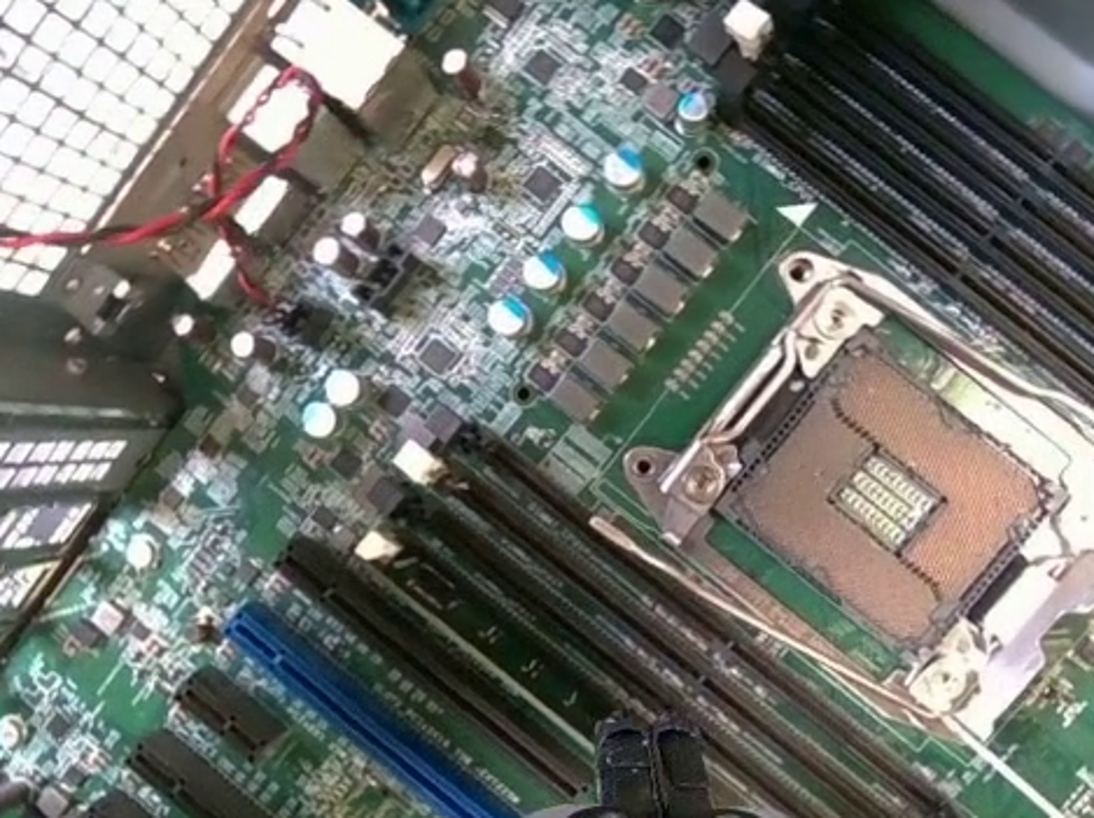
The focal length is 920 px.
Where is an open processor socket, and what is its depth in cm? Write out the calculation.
Location: (885, 497)
Endpoints: (742, 382), (1048, 626)
Size in the image = sqrt((1048 - 742)**2 + (626 - 382)**2) = 391 px
Physical size ~ 8.4 cm
Distance from the camera = focal length * physical size / size in the image = 920 * 8.4 / 391 = 19.8 cm
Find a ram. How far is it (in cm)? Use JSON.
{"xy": [500, 625], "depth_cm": 21.0}
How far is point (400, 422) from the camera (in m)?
0.216
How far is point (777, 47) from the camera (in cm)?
18.9
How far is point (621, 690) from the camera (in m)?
0.213
